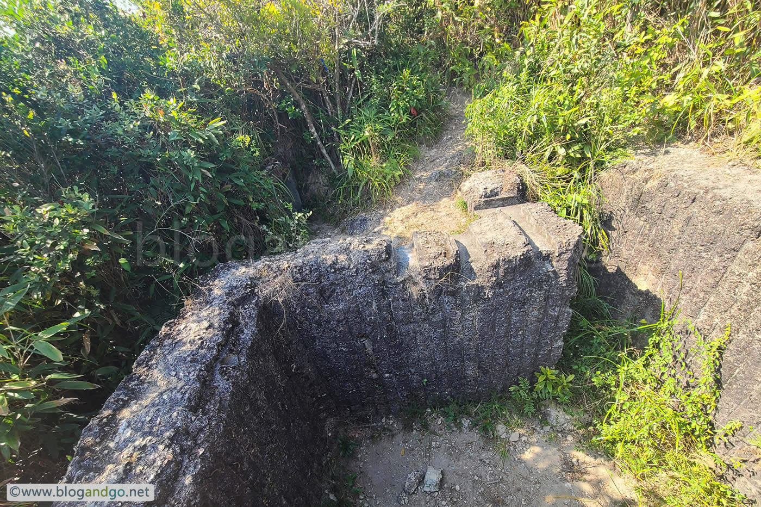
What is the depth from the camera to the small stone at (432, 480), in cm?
234.6
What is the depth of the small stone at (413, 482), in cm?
235.9
